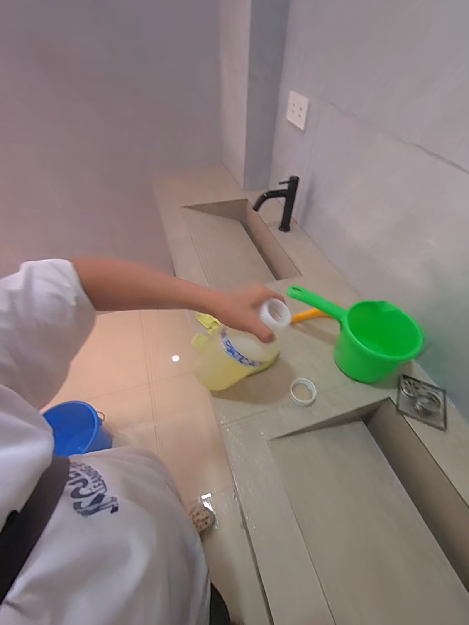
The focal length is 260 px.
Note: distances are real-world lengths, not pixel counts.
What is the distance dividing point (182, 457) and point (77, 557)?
1.165m

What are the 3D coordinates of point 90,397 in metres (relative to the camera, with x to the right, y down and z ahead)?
(-0.762, 0.456, 1.414)

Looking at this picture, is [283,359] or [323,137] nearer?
[283,359]

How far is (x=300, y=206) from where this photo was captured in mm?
903

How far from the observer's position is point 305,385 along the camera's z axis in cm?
50.4

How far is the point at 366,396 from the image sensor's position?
1.669ft

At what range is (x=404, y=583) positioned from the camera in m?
0.369

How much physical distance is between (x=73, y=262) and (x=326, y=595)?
1.801ft

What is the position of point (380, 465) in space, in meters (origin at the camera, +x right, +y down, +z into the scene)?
(0.288, 0.303, 0.500)

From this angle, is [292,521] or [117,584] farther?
[292,521]

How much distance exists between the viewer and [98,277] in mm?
354

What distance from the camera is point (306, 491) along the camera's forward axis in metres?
0.420

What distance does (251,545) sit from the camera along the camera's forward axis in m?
0.369

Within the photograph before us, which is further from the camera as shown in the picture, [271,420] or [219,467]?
[219,467]

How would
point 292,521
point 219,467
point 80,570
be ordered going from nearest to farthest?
1. point 80,570
2. point 292,521
3. point 219,467

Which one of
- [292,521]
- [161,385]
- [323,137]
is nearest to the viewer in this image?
[292,521]

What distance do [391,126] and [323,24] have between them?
561 millimetres

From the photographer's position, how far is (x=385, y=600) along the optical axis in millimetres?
346

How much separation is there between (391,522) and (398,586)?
0.083 metres

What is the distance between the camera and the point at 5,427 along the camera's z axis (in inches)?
7.78

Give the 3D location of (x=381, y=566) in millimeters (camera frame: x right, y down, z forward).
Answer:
(222, 383, 376)

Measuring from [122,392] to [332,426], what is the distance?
123.1 centimetres

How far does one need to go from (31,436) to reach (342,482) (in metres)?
0.468
